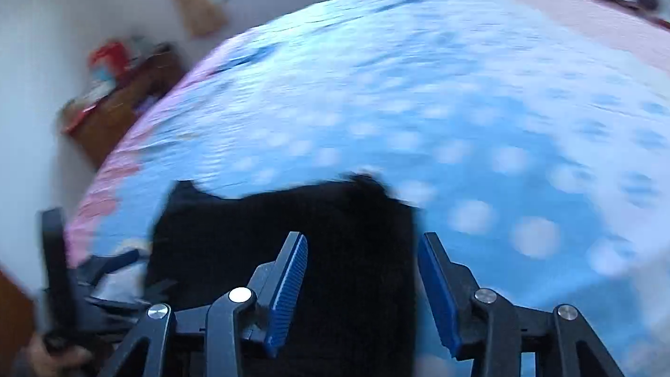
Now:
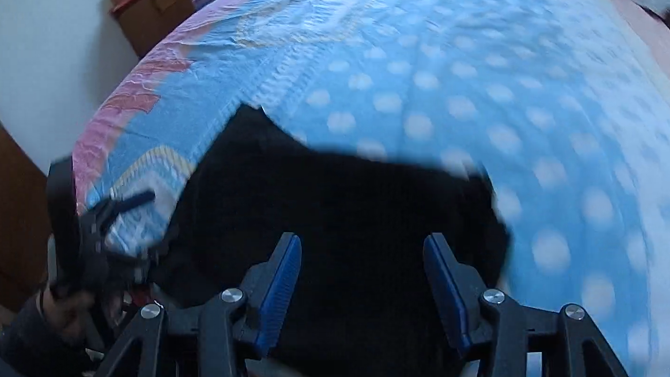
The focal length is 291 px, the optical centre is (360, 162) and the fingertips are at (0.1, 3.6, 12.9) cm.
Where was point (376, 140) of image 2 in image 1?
[293, 180]
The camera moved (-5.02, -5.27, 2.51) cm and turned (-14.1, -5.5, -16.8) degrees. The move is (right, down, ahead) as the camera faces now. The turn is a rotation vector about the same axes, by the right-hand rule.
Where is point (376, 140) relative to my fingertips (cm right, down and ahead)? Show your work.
Match in image 1: (293, 180)
Lens distortion: small
With the camera's turn undone = (293, 180) rotated by (14.1, 5.5, 16.8) degrees = (329, 93)
Parallax in x = 329 - 376 = -47 px
Pixels from centre = 329 - 360 = -31 px
Depth = (focal length * move right - pixels from centre * move ahead) / parallax = (291 * (-5.02) - (-31) * 2.51) / (-47) = (-1460.82 - (-77.81)) / (-47) = -1383.01 / (-47) = 29.4 cm
Right of the camera = (x - centre x) * depth / focal length = (376 - 360) * 29.4 / 291 = 1.6 cm
Down from the camera = (y - centre y) * depth / focal length = (140 - 162) * 29.4 / 291 = -2.2 cm
Offset = (right, down, depth) - fingertips = (1.6, -2.2, 29.4) - (0.1, 3.6, 12.9) = (1.5, -5.8, 16.5) cm
Would closing now pinch that exact spot? no
